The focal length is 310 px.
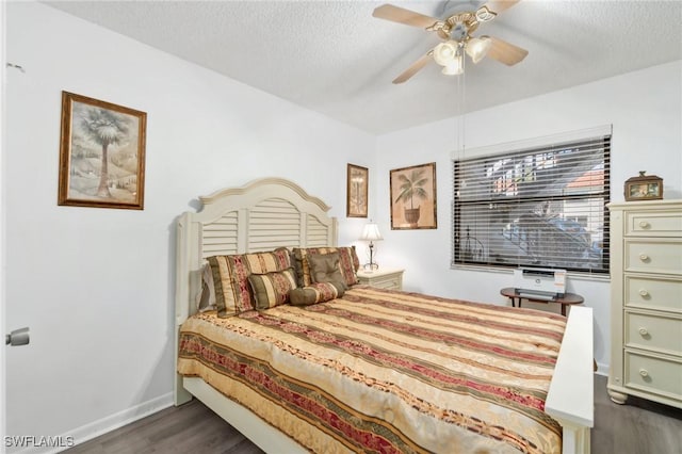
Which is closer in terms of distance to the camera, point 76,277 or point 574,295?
point 76,277

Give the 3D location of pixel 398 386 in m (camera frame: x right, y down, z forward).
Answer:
(0.21, 0.59, 1.16)

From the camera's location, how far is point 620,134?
264 cm

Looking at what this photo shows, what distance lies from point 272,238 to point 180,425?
1.51 m

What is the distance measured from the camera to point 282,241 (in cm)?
297

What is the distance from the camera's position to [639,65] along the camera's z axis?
8.09 ft

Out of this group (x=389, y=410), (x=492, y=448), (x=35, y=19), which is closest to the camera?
(x=492, y=448)

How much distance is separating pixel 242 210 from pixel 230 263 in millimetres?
554

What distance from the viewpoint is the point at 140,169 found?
2.15 metres

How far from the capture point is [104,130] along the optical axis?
2.00m

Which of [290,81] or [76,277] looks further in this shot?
[290,81]

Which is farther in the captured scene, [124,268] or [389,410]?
[124,268]

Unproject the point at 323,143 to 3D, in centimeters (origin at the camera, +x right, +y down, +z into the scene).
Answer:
(-20, -95, 357)

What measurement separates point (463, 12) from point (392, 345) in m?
1.87

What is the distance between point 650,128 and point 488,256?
1662 mm

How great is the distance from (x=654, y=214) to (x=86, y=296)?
375cm

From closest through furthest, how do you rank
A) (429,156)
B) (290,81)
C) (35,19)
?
(35,19) → (290,81) → (429,156)

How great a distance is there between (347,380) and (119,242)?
5.79 feet

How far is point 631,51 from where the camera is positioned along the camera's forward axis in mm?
2262

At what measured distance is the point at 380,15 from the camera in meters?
1.62

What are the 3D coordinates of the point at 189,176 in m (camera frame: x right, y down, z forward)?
(-1.17, -0.39, 2.42)

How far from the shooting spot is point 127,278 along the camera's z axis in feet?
6.88

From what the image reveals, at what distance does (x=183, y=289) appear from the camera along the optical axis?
7.36 feet
